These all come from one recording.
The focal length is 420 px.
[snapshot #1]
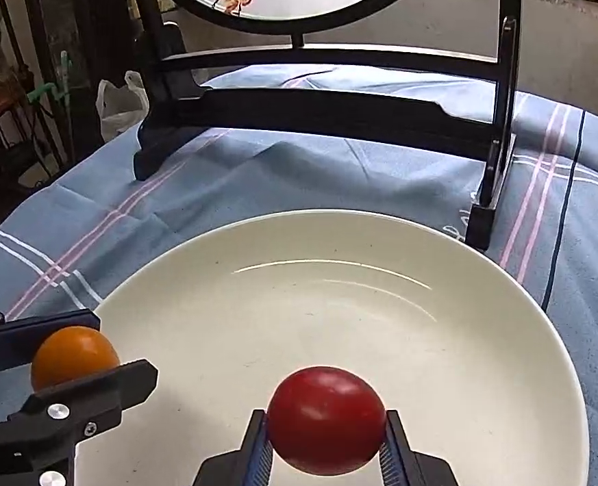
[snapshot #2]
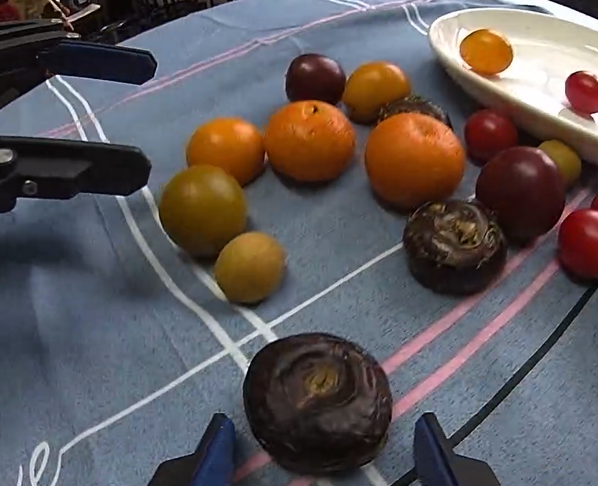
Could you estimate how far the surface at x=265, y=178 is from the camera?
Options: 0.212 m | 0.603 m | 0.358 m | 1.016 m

0.212 m

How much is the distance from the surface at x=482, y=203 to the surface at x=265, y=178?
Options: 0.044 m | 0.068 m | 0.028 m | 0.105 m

0.105 m

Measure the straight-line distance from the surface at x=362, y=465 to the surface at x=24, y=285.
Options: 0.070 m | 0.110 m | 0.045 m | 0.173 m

0.173 m

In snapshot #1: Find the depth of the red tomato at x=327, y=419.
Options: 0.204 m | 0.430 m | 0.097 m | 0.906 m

0.097 m

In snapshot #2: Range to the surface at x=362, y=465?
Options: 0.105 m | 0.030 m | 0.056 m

0.105 m

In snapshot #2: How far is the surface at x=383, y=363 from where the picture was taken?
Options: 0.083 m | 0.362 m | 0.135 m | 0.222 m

0.135 m

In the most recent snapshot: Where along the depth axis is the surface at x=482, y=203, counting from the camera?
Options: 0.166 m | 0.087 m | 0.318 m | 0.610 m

0.166 m

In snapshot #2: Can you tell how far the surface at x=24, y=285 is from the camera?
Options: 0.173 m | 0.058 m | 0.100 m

0.173 m

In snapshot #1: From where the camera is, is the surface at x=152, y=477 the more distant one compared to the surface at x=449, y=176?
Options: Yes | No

No

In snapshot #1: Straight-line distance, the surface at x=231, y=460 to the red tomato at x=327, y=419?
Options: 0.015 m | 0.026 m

0.026 m

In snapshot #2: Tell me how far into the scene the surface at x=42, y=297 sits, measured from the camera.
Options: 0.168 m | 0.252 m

0.168 m

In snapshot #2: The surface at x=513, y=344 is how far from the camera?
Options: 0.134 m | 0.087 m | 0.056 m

0.134 m

